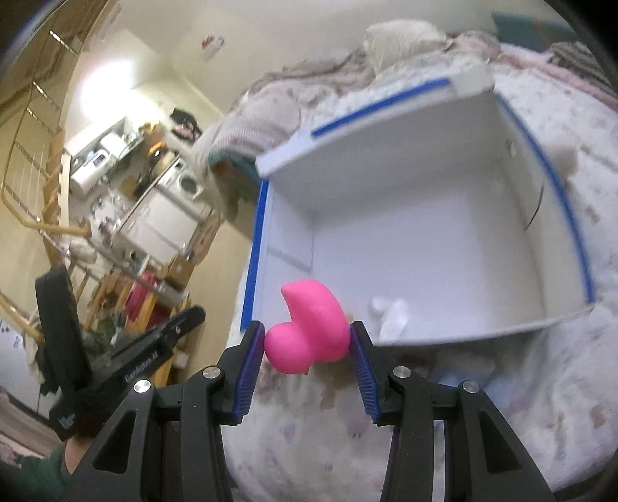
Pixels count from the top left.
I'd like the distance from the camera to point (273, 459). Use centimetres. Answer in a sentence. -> The distance from the camera to point (273, 459) is 23.6 centimetres.
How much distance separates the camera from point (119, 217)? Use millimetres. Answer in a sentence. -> The distance from the camera to point (119, 217) is 2113 millimetres.
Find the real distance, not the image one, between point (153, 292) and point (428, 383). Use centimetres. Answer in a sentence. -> In the real scene, point (153, 292) and point (428, 383) are separated by 173.0 centimetres, point to point.
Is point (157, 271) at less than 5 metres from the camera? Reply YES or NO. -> YES
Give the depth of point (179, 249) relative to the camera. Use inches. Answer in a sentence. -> Point (179, 249) is at a depth of 96.2 inches.
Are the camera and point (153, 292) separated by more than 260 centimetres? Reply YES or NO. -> NO
